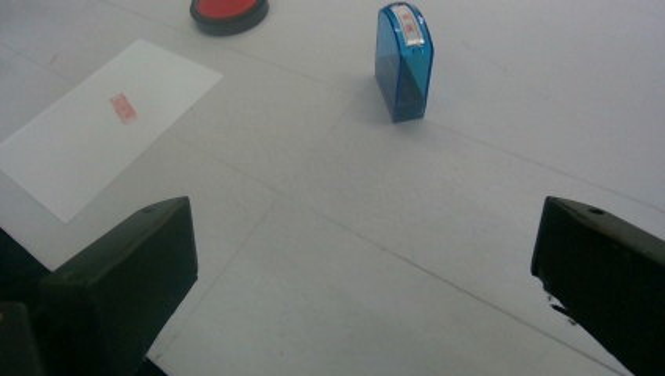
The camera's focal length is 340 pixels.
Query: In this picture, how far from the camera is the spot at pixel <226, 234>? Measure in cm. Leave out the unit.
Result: 19.8
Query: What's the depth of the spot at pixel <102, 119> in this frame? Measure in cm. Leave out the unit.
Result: 25.6
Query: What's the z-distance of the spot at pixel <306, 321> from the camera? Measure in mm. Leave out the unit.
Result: 169
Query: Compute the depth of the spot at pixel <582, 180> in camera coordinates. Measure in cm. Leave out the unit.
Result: 19.1
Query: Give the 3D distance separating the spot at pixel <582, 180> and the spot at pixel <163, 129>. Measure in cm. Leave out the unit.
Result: 27.0
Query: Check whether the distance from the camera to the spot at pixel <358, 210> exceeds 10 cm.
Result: Yes.
